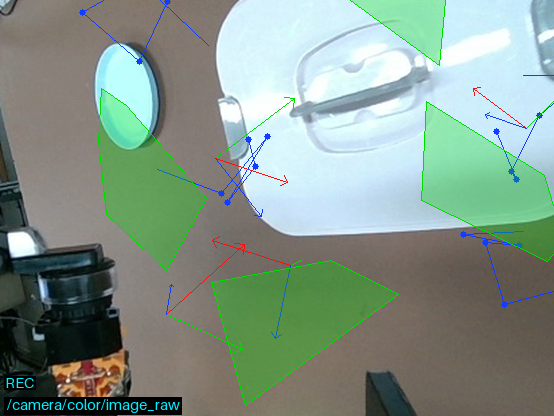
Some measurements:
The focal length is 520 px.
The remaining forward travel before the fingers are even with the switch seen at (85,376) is 73 millimeters.
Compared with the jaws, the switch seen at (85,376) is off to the left.
